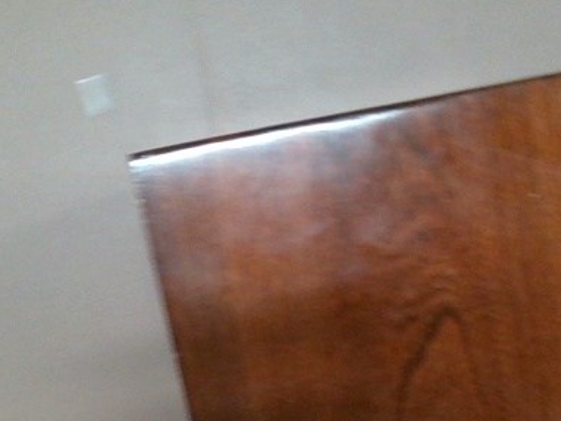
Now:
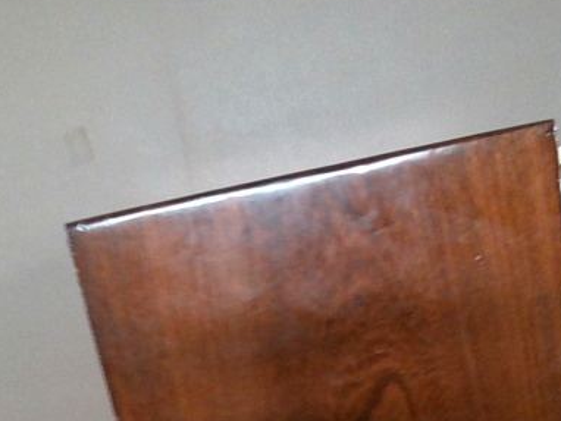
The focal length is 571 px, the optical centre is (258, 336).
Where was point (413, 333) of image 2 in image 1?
[470, 268]
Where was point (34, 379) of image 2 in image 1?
[46, 335]
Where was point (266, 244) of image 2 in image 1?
[334, 178]
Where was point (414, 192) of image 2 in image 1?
[478, 131]
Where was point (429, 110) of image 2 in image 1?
[449, 70]
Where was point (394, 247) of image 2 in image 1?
[456, 183]
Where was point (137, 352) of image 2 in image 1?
[200, 286]
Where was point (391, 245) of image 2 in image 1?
[453, 182]
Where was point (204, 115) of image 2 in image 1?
[229, 67]
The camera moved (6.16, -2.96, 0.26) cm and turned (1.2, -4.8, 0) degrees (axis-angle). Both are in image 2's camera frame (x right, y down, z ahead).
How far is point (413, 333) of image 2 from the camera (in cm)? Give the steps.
Match in image 1: (470, 268)
Lens distortion: small
Without the rotation = (470, 268) rotated by (-1.2, 4.8, 0) degrees = (526, 278)
Disparity in x = 526 - 413 = 113 px
Pixels from centre = 526 - 258 = 268 px
Depth = (focal length · move right - pixels from centre · move ahead) / disparity = (571 · 6.16 - 268 · 0.26) / 113 = (3517.36 - 69.68) / 113 = 3447.68 / 113 = 30.5 cm
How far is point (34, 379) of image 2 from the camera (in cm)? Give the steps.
Match in image 1: (46, 335)
Lens distortion: small
Without the rotation = (46, 335) rotated by (-1.2, 4.8, 0) degrees = (99, 347)
Disparity in x = 99 - 34 = 65 px
Pixels from centre = 99 - 258 = -159 px
Depth = (focal length · move right - pixels from centre · move ahead) / disparity = (571 · 6.16 - (-159) · 0.26) / 65 = (3517.36 - (-41.34)) / 65 = 3558.7 / 65 = 54.7 cm
